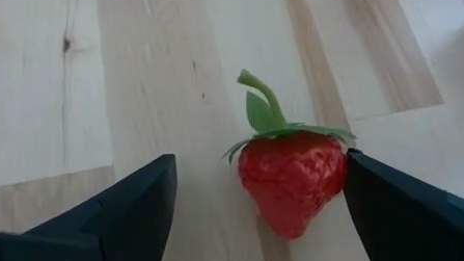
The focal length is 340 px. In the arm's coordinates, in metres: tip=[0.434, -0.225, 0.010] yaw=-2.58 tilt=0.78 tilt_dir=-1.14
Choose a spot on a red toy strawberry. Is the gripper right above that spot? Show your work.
Red toy strawberry: at (291, 179)
Where the gripper would land: (257, 167)
Offset right in the image: about 0.006 m
Offset up in the image: about -0.007 m
Image right, in the arm's axes = (cos(yaw), sin(yaw)) = (cos(-2.58), sin(-2.58)) = (-0.846, -0.533)
Image up, in the arm's axes = (-sin(yaw), cos(yaw)) = (0.533, -0.846)
Move = offset right * image right + offset up * image up = 0.006 * (-0.846, -0.533) + (-0.007) * (0.533, -0.846) = (-0.009, 0.003) m
Target = tip + move = (0.434, -0.225) + (-0.009, 0.003) = (0.425, -0.222) m
Length of the move = sqrt((-0.009)^2 + 0.003^2) = 0.009 m
Lined up (within 0.02 m)? 0.009 < 0.02, so yes
